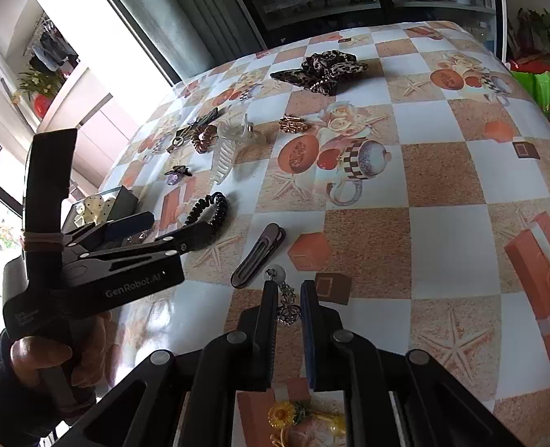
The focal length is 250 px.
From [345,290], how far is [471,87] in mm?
258

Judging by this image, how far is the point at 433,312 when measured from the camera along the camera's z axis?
119mm

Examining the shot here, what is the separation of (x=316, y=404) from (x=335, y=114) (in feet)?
0.857

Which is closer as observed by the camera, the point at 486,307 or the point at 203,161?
the point at 486,307

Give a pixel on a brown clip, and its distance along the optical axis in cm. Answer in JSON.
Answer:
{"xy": [258, 255], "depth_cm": 18.9}

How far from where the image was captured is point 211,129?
11.74 inches

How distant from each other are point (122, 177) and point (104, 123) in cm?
89.5

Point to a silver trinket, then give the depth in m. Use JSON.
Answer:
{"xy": [286, 311], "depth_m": 0.124}

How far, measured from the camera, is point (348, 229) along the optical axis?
6.77 inches

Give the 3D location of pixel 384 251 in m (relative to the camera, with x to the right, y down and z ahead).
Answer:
(0.072, 0.018, 0.152)

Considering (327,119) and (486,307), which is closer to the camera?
(486,307)

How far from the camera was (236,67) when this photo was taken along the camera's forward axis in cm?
46.4

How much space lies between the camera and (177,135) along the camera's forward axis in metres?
0.362

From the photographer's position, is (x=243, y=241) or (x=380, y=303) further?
(x=243, y=241)

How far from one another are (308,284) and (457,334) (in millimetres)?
96

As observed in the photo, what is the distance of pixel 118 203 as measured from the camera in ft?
0.946

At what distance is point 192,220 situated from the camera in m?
0.236

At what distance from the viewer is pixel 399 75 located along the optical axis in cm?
23.8

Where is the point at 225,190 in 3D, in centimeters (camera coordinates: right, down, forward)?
(-5.1, -3.4, 25.0)
